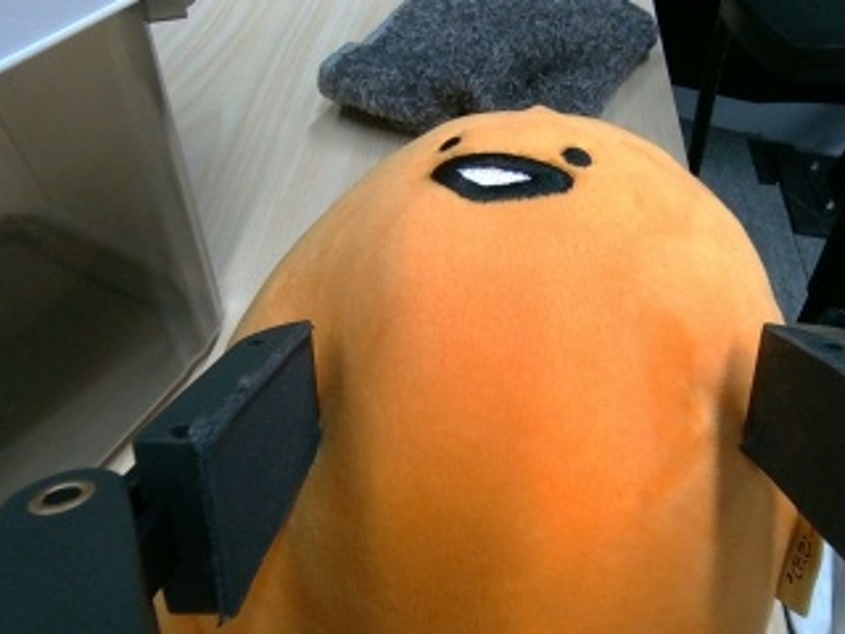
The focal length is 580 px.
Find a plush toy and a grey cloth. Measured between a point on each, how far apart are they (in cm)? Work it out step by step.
Plush toy: pixel (518, 397), depth ≈ 7.4 cm
Grey cloth: pixel (492, 59), depth ≈ 27.9 cm
Gap in the image plane ≈ 13.6 cm
Depth gap = 27.9 - 7.4 = 20.5 cm
Straight-line distance = √(gap in the image plane² + depth gap²) = √(13.6² + 20.5²) = 24.6 cm
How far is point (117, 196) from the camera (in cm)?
13.2
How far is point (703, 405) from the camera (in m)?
0.08
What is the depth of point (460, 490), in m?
0.07
